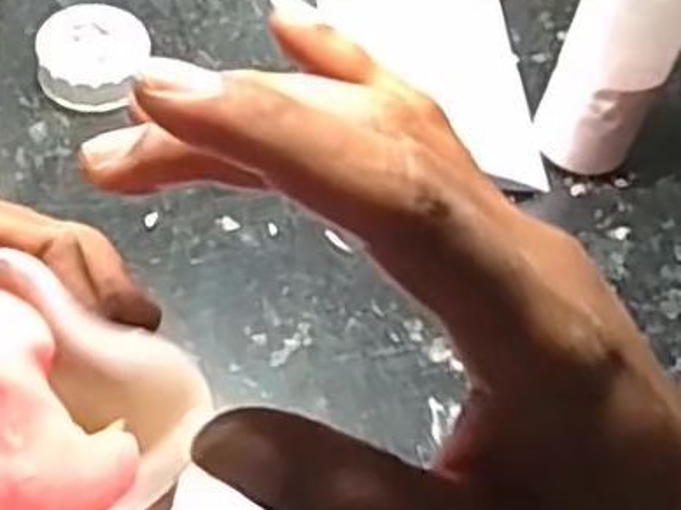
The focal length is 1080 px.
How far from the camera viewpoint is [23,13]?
0.440 m

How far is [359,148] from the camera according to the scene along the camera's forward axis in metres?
0.182

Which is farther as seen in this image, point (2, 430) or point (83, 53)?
point (83, 53)

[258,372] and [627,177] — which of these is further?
[627,177]

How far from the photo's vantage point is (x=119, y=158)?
0.205 metres

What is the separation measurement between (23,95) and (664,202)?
0.250 meters

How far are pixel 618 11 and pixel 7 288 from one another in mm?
243

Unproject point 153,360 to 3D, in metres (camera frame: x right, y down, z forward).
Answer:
(-0.037, 0.021, 0.210)

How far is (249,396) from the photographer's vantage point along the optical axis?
1.192ft

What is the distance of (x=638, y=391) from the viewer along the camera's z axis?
0.222 m

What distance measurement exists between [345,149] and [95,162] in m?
0.055

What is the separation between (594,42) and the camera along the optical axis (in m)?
0.384

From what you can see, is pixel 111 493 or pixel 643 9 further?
pixel 643 9

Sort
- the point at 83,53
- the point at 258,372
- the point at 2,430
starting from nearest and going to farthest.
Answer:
the point at 2,430 → the point at 258,372 → the point at 83,53

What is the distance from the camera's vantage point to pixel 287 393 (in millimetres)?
364

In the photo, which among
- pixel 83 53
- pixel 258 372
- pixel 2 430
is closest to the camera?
pixel 2 430

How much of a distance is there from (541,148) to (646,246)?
54 millimetres

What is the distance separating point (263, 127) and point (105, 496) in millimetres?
76

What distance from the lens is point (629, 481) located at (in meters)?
0.221

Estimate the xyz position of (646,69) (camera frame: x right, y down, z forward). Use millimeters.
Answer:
(106, -65, 381)

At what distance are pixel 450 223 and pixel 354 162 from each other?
0.020 metres

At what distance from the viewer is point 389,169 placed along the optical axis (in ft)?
0.599

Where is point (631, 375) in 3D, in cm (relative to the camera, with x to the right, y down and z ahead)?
(5.7, 2.3, 22.1)
